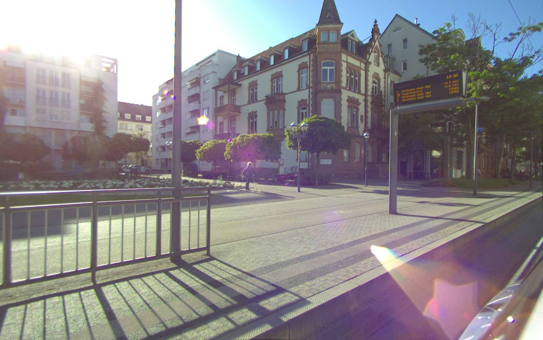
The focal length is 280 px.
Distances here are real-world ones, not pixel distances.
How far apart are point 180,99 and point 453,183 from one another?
22487 mm

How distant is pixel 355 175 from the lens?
31.6m

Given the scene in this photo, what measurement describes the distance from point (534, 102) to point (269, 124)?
24927 mm

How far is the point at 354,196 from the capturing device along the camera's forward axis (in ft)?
43.4

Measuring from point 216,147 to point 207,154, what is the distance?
4.27 feet

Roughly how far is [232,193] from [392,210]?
8375 mm

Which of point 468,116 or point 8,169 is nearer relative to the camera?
point 468,116

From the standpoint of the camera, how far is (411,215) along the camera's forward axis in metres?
7.06

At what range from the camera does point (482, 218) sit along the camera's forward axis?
6.38 m

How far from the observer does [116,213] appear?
28.7 feet

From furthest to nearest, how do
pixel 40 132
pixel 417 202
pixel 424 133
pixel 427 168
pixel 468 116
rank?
pixel 40 132 → pixel 427 168 → pixel 424 133 → pixel 468 116 → pixel 417 202

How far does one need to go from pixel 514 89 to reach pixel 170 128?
55139mm

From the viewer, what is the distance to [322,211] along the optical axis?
808 centimetres

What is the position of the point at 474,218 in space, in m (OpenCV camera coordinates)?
(4.79, 1.15, 6.51)

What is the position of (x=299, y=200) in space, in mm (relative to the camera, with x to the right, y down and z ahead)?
(1326, 1367, 11761)

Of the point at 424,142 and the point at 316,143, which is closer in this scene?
the point at 316,143

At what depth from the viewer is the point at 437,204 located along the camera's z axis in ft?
31.1

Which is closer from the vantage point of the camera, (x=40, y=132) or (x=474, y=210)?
(x=474, y=210)

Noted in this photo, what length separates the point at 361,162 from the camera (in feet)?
107

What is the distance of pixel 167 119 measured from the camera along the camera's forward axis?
202 feet

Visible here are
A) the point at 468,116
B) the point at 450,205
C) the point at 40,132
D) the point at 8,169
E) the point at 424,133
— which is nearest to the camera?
the point at 450,205

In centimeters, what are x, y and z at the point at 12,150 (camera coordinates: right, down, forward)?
(-2160, -135, 2371)

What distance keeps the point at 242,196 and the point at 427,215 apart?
7873mm
